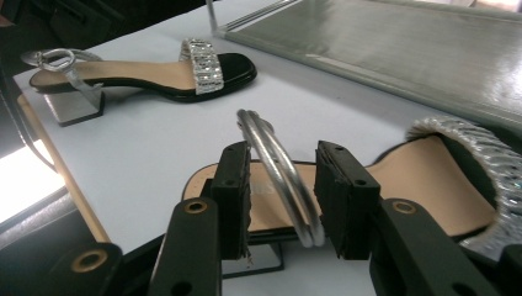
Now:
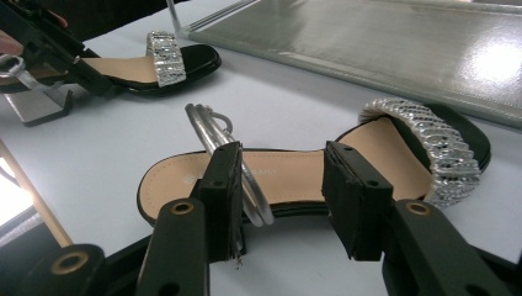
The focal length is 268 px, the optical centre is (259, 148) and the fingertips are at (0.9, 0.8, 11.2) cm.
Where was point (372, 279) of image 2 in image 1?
out of view
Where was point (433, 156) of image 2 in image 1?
[501, 186]
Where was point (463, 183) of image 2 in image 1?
out of view
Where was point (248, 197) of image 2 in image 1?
[299, 214]
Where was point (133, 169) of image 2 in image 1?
[170, 169]
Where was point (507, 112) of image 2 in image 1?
out of view
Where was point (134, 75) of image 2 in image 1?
[171, 81]
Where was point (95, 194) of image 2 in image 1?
[131, 191]
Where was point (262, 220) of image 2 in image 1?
[312, 240]
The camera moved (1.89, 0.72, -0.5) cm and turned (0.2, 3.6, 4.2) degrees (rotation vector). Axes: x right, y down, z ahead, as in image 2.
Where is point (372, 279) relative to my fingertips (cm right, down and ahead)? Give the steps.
Match in image 1: out of view, so can't triangulate
Depth by eye ≈ 15.5 cm
Right of the camera = (x - centre x) × depth / focal length = (372 - 259) × 15.5 / 268 = 6.5 cm
Down from the camera = (y - centre y) × depth / focal length = (279 - 148) × 15.5 / 268 = 7.6 cm
From the fingertips = (right, down, depth) - fingertips = (6.5, 7.6, 15.5) - (0.9, 0.8, 11.2) = (5.6, 6.8, 4.3) cm
Between the fingers? no
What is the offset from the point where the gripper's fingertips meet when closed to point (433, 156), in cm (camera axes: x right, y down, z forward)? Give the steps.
Match in image 1: (501, 186)
Lens distortion: small
Corrected for the turn = (501, 186) rotated by (-0.2, -3.6, -4.2) degrees = (474, 169)
Disparity in x = 474 - 433 = 41 px
Pixels from centre = 474 - 259 = 215 px
Depth = (focal length × move right - pixels from centre × move ahead) / disparity = (268 × 1.89 - 215 × (-0.5)) / 41 = (506.52 - (-107.5)) / 41 = 614.02 / 41 = 15.0 cm
Right of the camera = (x - centre x) × depth / focal length = (433 - 259) × 15.0 / 268 = 9.7 cm
Down from the camera = (y - centre y) × depth / focal length = (156 - 148) × 15.0 / 268 = 0.4 cm
From the fingertips = (right, down, depth) - fingertips = (9.7, 0.4, 15.0) - (0.9, 0.8, 11.2) = (8.8, -0.4, 3.8) cm
Between the fingers? no
